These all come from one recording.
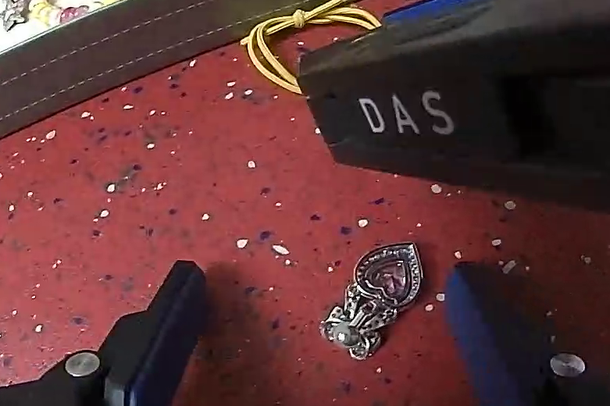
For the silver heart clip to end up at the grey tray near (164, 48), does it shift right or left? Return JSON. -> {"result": "left"}
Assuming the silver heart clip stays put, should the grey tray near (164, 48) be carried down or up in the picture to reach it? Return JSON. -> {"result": "down"}
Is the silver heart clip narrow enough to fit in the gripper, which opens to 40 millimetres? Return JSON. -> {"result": true}
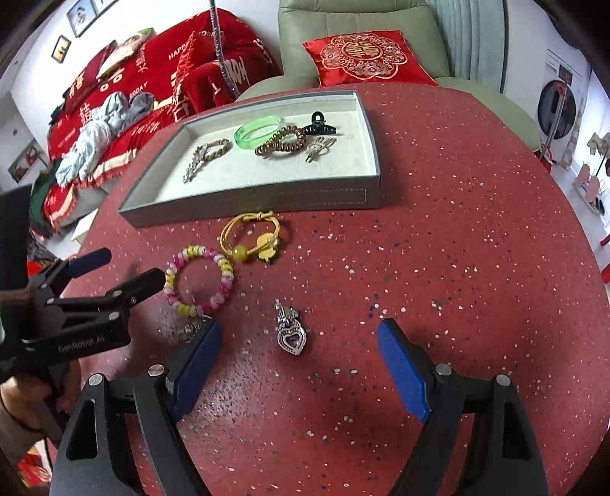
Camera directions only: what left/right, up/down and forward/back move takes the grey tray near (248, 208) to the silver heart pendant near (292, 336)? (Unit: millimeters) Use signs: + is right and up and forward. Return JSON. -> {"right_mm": 41, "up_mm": -95, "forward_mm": -58}
